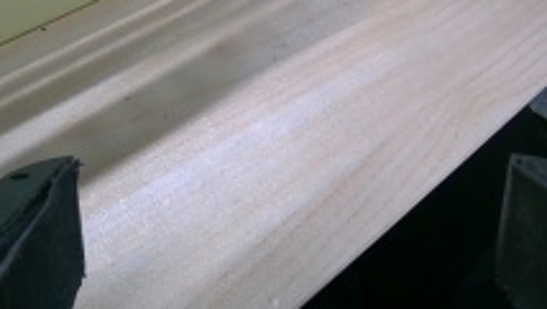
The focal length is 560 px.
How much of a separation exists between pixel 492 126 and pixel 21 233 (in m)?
0.139

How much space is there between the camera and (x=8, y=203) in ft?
0.246

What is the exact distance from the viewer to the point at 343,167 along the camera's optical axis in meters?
0.148

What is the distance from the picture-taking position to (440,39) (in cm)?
18.0

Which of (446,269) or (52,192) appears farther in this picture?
(446,269)

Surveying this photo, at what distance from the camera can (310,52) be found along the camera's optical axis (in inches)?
6.43

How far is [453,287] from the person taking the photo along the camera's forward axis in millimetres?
283

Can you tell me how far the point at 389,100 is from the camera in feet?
0.533

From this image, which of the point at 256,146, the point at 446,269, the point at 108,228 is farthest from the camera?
the point at 446,269

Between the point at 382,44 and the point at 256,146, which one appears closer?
the point at 256,146

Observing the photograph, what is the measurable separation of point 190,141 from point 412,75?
0.073 m

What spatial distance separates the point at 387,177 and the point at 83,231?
0.078 m

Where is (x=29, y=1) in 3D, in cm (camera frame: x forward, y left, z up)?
(13.3, 6.0, 3.8)

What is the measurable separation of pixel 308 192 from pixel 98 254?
0.053 metres

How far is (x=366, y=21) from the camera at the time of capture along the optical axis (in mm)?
175

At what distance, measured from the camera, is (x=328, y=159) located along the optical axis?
0.484 feet

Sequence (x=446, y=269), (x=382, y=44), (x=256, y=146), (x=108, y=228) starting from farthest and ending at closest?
1. (x=446, y=269)
2. (x=382, y=44)
3. (x=256, y=146)
4. (x=108, y=228)

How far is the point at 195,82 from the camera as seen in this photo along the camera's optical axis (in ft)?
0.485

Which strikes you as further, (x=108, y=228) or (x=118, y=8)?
(x=118, y=8)

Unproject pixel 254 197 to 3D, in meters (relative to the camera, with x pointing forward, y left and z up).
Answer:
(0.137, 0.005, -0.011)

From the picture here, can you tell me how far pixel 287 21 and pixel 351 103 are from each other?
0.032 metres

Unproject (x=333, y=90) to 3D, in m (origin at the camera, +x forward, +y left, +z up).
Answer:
(0.159, -0.017, 0.018)

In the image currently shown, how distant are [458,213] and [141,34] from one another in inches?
8.06
